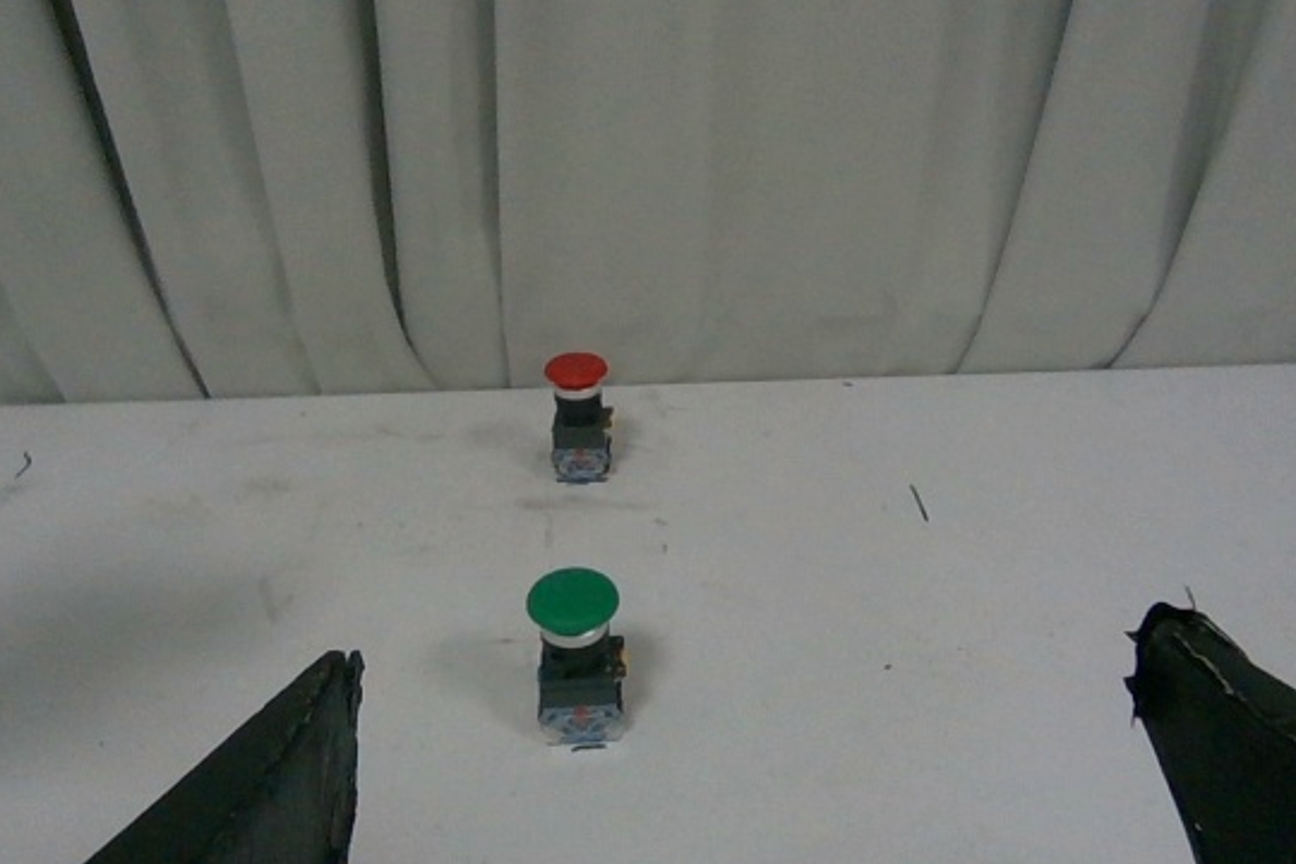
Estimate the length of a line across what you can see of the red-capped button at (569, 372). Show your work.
True span ≈ 3.6 cm
Opposite edges: (546, 372), (606, 372)
Span in the image = 606 − 546 = 60 px
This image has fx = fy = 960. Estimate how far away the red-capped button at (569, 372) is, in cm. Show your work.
Distance = focal length × true span ÷ span in the image = 960 × 3.6 ÷ 60 = 57.6 cm
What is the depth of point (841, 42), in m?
0.563
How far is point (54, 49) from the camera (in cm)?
56.7
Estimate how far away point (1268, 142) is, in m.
0.593
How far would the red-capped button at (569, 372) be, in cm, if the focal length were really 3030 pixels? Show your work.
Distance = focal length × true span ÷ span in the image = 3030 × 3.6 ÷ 60 = 181.8 cm
